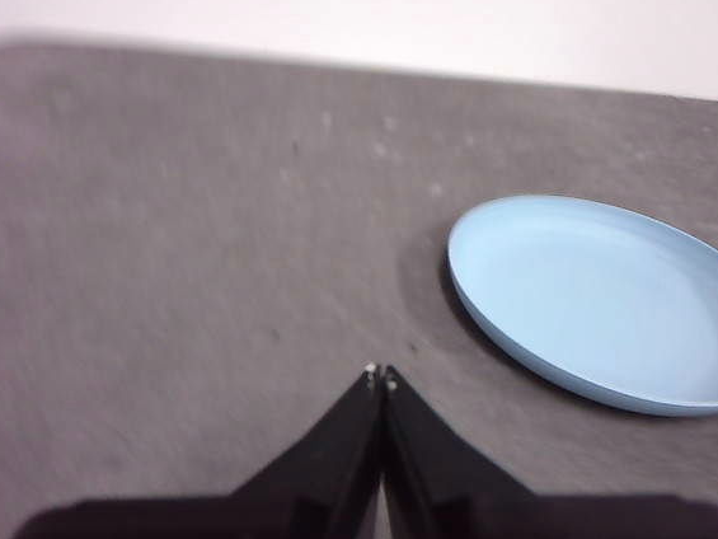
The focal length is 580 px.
What depth would a depth sensor at the camera report for the plate at (611,300)? (in millimetres) Leave out the unit. 361
What depth would a depth sensor at the camera report for the surface at (581,365)? (in millimetres) Leave out the unit. 310
What depth would a depth sensor at the camera report for the surface at (184,127)? (in millimetres) Leave out the unit. 501
What depth would a depth sensor at the camera report for the surface at (333,449)? (in millimetres) Leave out the unit. 92
What depth would a depth sensor at the camera report for the surface at (92,76)? (in millimetres) Leave out the unit. 569
What depth would a depth sensor at the camera report for the surface at (639,345)? (in millimetres) Leave out the unit. 328
Depth of the surface at (597,455) from the viewer? (in millimetres) Leave out the unit. 265
Compute the depth of the surface at (294,382) in camera coordinates. (in millimetres) Leave out the unit. 279
